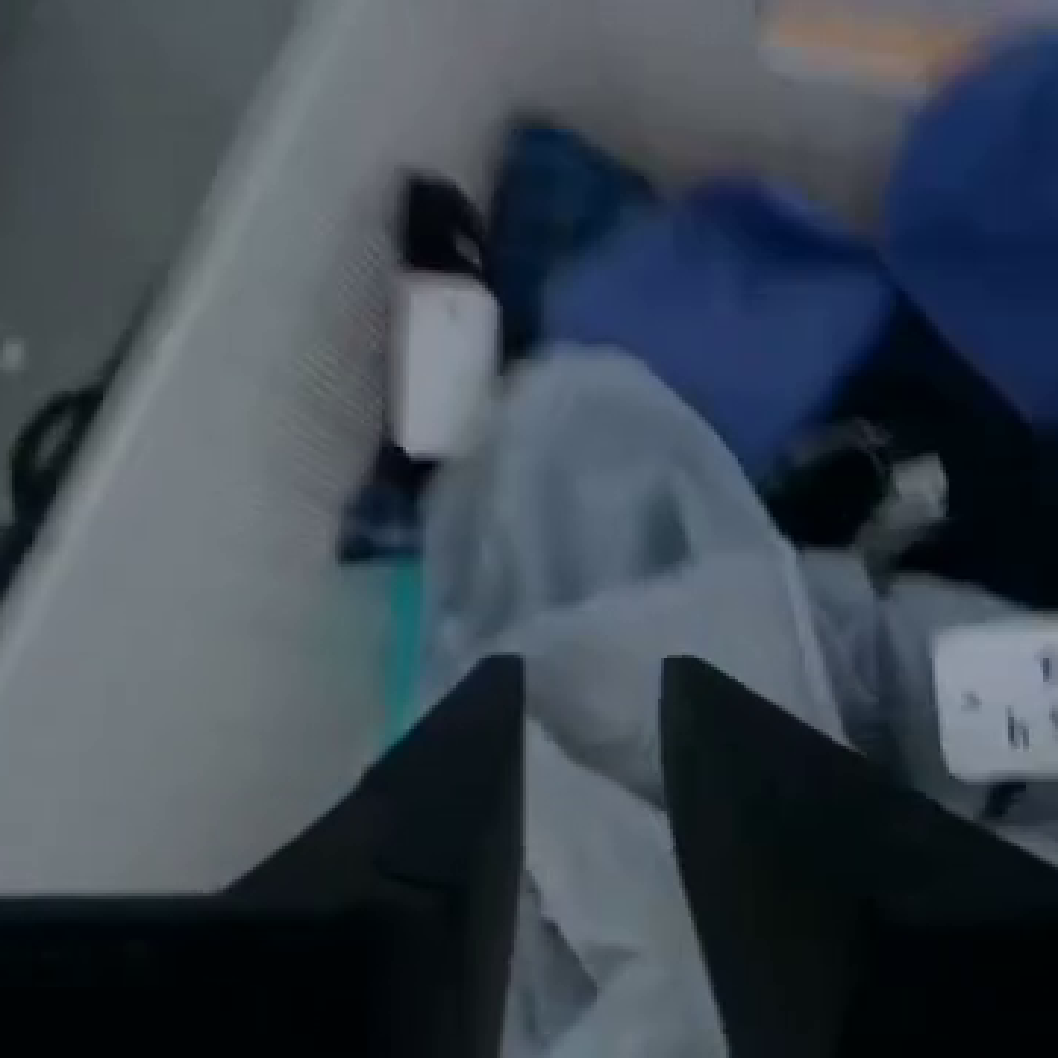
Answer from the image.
For a two-finger grasp, how wide is the cloth located at (733, 289)? No need to be exact. Spell it out.
=> Eight centimetres
Out of the cloth located at (733, 289) and the bin located at (166, 709), which is closer in?
=> The cloth
